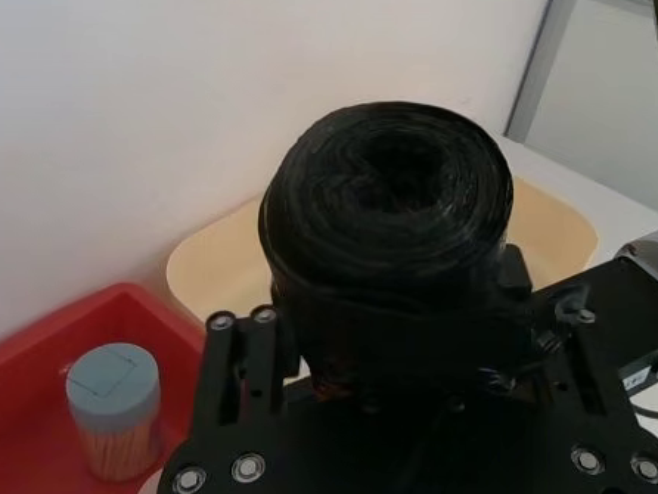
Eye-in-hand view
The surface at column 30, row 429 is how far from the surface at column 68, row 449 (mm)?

About 31 millimeters.

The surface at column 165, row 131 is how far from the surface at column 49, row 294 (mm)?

About 132 millimeters.

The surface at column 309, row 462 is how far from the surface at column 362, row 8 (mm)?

About 462 millimeters.

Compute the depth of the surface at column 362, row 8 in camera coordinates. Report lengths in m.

Roughly 0.498 meters from the viewpoint.

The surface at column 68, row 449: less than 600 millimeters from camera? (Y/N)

Y

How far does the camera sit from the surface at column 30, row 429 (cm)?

Somewhere near 41.5 centimeters.

